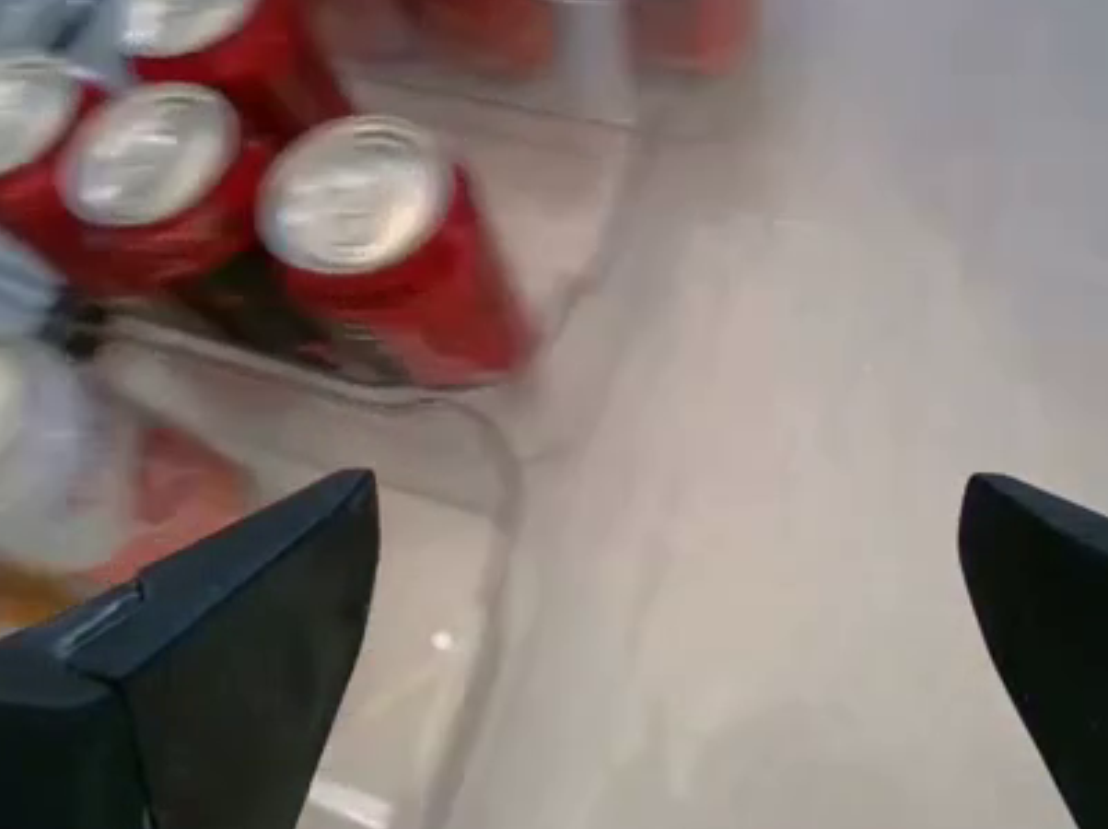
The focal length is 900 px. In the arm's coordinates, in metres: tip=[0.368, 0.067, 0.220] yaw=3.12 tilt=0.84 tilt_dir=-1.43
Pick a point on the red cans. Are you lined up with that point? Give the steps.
Red cans: pixel (363, 244)
Spot straight below the gripper: (709, 715)
Offset right in the image: about -0.082 m
Offset up in the image: about 0.111 m
Image right, in the arm's axes = (cos(yaw), sin(yaw)) = (cos(3.12), sin(3.12)) = (-1.000, 0.022)
Image up, in the arm's axes = (-sin(yaw), cos(yaw)) = (-0.022, -1.000)
Move = offset right * image right + offset up * image up = -0.082 * (-1.000, 0.022) + 0.111 * (-0.022, -1.000) = (0.080, -0.113) m
Goal = tip + move = (0.368, 0.067) + (0.080, -0.113) = (0.448, -0.046) m
Distance to move = sqrt(0.080^2 + (-0.113)^2) = 0.138 m
Lined up (within 0.02 m)? 0.138 >= 0.02, so no
